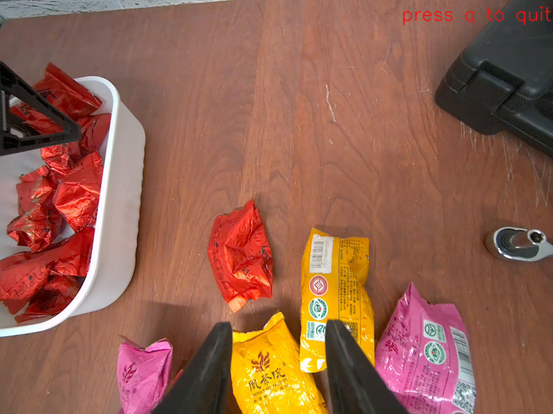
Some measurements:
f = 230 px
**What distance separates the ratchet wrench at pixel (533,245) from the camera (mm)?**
173mm

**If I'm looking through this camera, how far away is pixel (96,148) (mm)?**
283mm

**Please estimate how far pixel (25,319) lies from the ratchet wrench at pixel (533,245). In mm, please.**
429mm

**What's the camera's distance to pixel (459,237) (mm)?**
215mm

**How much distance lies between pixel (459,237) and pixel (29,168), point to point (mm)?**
482mm

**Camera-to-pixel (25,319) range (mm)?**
215mm

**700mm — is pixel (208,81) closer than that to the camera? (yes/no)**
yes

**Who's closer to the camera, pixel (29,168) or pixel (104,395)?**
pixel (104,395)

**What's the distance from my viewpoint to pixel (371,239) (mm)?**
228mm

